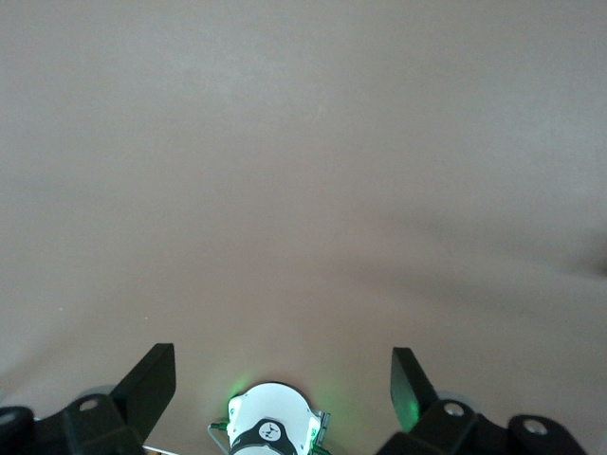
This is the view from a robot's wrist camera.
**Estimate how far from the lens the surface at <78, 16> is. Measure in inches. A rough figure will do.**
around 23 in

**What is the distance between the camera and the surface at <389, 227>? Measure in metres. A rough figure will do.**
around 0.61 m

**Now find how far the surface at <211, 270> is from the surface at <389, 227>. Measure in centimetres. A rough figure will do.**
around 32 cm

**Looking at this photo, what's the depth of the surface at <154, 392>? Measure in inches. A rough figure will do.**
around 5 in

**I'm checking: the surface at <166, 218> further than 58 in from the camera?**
no

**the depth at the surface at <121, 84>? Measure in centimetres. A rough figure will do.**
around 59 cm

